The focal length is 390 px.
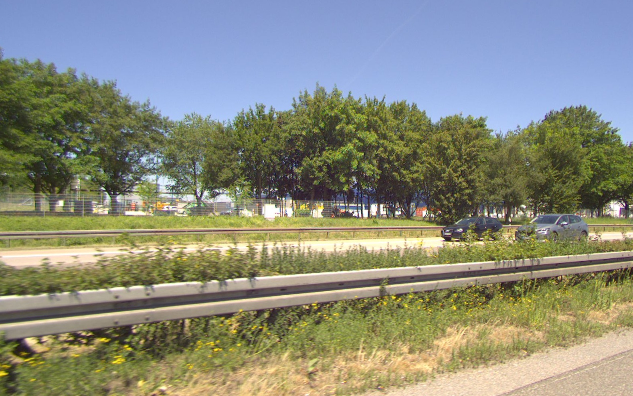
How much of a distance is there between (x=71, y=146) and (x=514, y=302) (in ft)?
171

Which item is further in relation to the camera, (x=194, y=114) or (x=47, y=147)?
(x=194, y=114)

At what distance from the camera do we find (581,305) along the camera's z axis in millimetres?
5360

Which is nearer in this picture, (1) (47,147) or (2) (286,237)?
(2) (286,237)

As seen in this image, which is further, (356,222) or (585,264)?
(356,222)

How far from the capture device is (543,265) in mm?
5956

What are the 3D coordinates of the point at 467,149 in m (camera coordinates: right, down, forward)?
(13.44, -4.17, 34.63)

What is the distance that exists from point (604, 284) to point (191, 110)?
52.2 metres

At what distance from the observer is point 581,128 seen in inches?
2505

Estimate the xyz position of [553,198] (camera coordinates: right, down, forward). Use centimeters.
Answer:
(2642, 8, 4294)

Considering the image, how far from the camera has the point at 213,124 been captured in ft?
179

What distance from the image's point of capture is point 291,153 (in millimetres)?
49359

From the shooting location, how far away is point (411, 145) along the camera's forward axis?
4328 cm

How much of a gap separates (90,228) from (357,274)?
18433 millimetres

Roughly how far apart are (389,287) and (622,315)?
3488 mm

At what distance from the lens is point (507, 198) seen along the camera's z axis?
127 ft

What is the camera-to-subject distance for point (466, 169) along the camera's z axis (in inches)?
1353

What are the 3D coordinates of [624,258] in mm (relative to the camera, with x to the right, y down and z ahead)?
(5717, 1069, 7067)

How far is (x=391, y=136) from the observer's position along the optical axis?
1663 inches

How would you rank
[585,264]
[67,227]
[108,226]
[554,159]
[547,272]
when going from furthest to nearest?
[554,159], [67,227], [108,226], [585,264], [547,272]

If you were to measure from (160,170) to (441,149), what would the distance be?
33.6m

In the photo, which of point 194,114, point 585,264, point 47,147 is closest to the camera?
point 585,264

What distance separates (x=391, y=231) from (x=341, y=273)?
89.1ft
